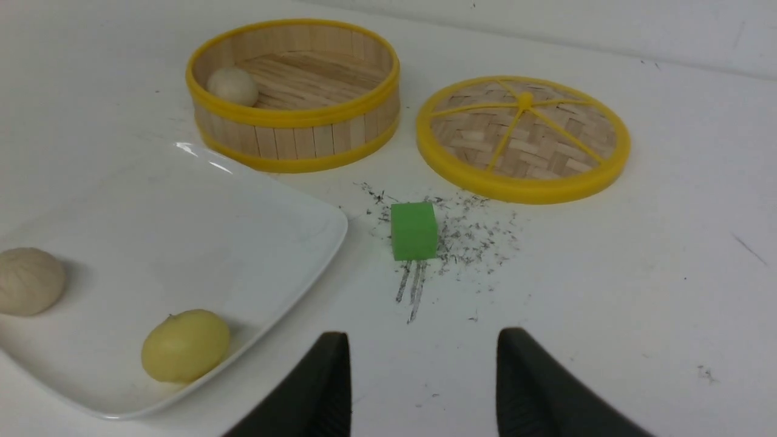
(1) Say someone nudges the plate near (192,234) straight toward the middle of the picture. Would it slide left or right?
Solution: right
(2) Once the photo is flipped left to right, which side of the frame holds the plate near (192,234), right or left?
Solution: right
